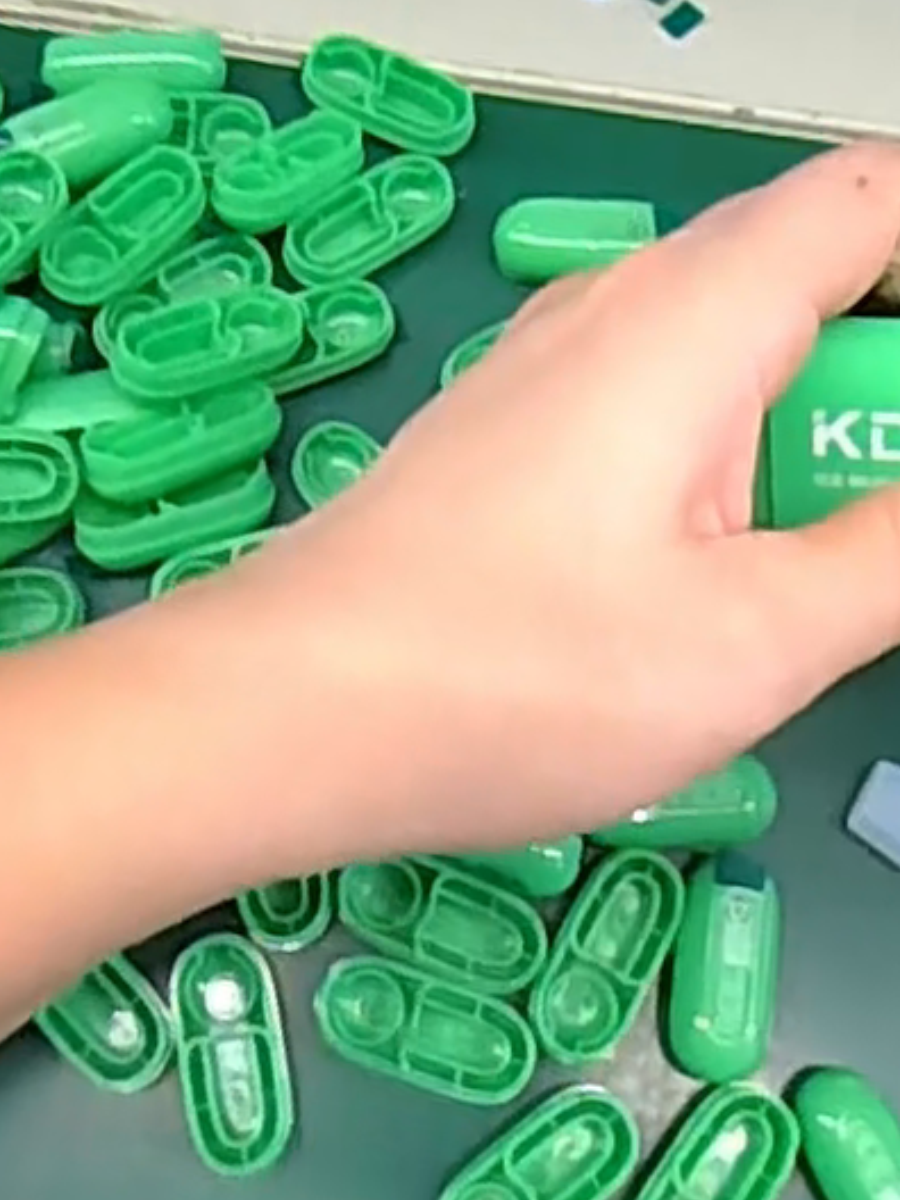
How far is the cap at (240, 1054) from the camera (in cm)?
23.2
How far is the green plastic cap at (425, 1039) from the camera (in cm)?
23.6
